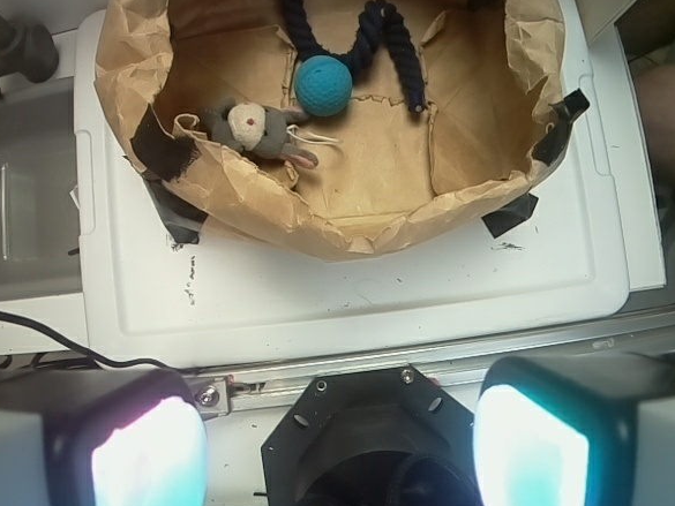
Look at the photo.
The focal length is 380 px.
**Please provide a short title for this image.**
Toys in a Brown Paper Container

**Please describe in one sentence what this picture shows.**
The picture shows a crumpled brown paper container, taped to a white plastic surface and holding a few toys, viewed from above with parts of a robotic gripper in the foreground.

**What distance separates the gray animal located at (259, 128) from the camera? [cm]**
25.0 cm.

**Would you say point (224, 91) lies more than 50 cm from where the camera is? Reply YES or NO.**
NO.

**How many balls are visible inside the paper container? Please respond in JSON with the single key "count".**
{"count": 1}

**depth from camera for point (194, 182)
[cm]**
17.4 cm.

